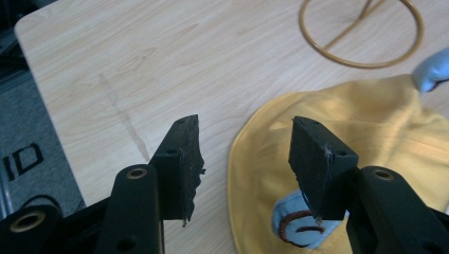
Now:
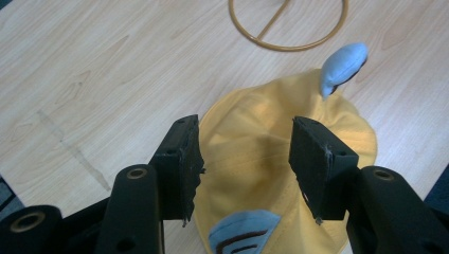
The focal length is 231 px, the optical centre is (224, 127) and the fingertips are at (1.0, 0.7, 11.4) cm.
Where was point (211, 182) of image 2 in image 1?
[266, 166]
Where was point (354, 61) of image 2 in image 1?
out of view
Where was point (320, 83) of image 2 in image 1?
[416, 79]
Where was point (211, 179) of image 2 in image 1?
[266, 163]
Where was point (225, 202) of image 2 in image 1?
[279, 189]
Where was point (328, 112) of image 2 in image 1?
[421, 111]
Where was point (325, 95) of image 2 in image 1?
[423, 92]
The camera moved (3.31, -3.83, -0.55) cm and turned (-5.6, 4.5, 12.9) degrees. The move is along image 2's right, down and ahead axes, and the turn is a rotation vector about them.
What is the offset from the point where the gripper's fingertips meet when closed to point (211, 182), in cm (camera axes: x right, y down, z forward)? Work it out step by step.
Same point in image 1: (266, 166)
Lens distortion: small
Without the rotation = (266, 166) rotated by (5.6, -4.5, -12.9) degrees = (252, 135)
Shift in y = 135 - 182 = -47 px
Pixels from centre = 135 - 127 = 8 px
Depth = (focal length · move down - pixels from centre · move ahead) / shift = (231 · (-3.83) - 8 · (-0.55)) / (-47) = (-884.73 - (-4.4)) / (-47) = -880.33 / (-47) = 18.7 cm
Right of the camera = (x - centre x) · depth / focal length = (211 - 224) · 18.7 / 231 = -1.1 cm
Down from the camera = (y - centre y) · depth / focal length = (182 - 127) · 18.7 / 231 = 4.5 cm
From the fingertips = (right, down, depth) - fingertips = (-1.1, 4.5, 18.7) - (1.0, 0.7, 11.4) = (-2.1, 3.8, 7.3) cm
Between the fingers? no
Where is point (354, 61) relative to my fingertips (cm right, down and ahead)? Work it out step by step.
Same point in image 1: out of view, so can't triangulate
Estimated depth ≈ 13.1 cm
Right of the camera = (x - centre x) · depth / focal length = (354 - 224) · 13.1 / 231 = 7.4 cm
Down from the camera = (y - centre y) · depth / focal length = (61 - 127) · 13.1 / 231 = -3.7 cm
From the fingertips = (right, down, depth) - fingertips = (7.4, -3.7, 13.1) - (1.0, 0.7, 11.4) = (6.4, -4.4, 1.7) cm
Between the fingers? no
